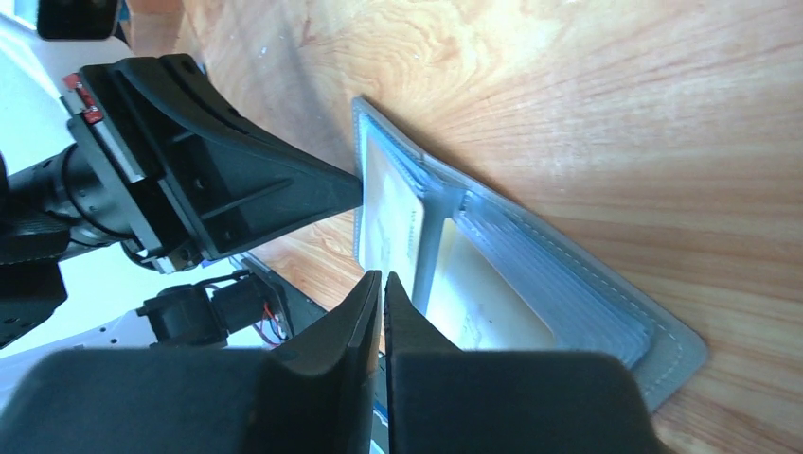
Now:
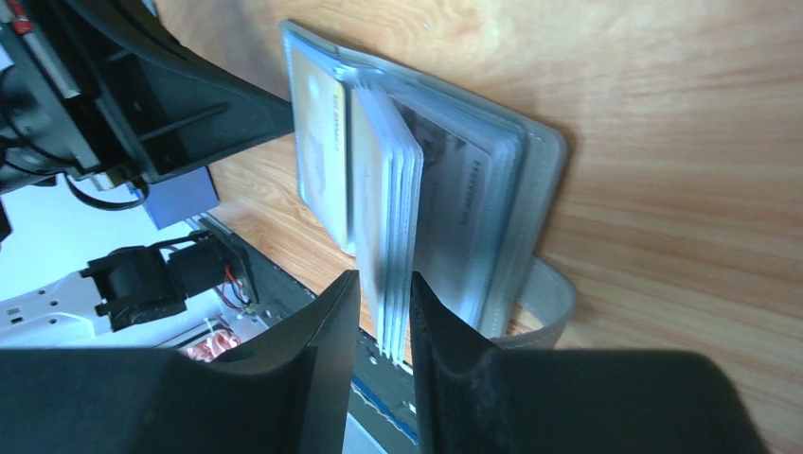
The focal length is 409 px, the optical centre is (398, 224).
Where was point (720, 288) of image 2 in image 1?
[693, 273]
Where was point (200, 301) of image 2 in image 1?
[240, 338]
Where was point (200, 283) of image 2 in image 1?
[240, 320]
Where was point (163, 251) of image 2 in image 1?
[207, 289]
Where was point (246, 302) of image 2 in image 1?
[284, 338]
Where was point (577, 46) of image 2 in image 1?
[538, 58]
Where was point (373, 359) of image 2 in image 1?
hidden
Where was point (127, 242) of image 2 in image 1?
[178, 284]
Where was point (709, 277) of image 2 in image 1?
[683, 263]
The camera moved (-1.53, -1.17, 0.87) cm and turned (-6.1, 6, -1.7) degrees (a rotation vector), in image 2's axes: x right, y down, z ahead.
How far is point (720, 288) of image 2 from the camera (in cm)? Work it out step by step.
Same point in image 1: (693, 273)
Lens distortion: small
Corrected for the turn = (693, 273) rotated by (6.1, -6, 1.7) degrees = (630, 235)
Shift in x = 630 - 720 = -90 px
Pixels from centre = 630 - 398 = 232 px
Depth = (focal length * move right - pixels from centre * move ahead) / shift = (409 * (-1.53) - 232 * 0.87) / (-90) = (-625.77 - 201.84) / (-90) = -827.61 / (-90) = 9.2 cm
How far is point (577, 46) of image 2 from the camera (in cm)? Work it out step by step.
Same point in image 1: (538, 58)
Lens distortion: small
Corrected for the turn = (538, 58) rotated by (6.1, -6, 1.7) degrees = (503, 15)
Shift in x = 503 - 577 = -74 px
Pixels from centre = 503 - 398 = 105 px
Depth = (focal length * move right - pixels from centre * move ahead) / shift = (409 * (-1.53) - 105 * 0.87) / (-74) = (-625.77 - 91.35) / (-74) = -717.12 / (-74) = 9.7 cm
